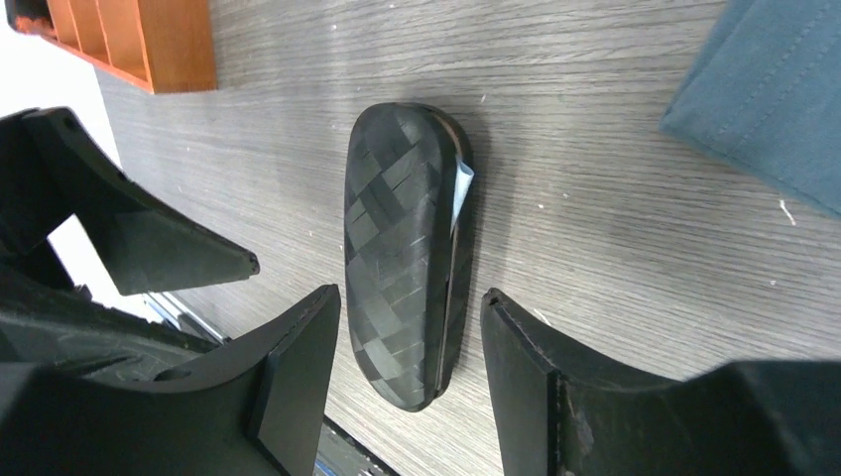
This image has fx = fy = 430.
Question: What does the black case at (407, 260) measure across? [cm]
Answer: About 6 centimeters.

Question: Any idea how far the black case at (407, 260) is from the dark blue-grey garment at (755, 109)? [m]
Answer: Straight line: 0.13 meters.

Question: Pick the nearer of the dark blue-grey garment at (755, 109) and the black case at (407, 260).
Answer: Should be the dark blue-grey garment.

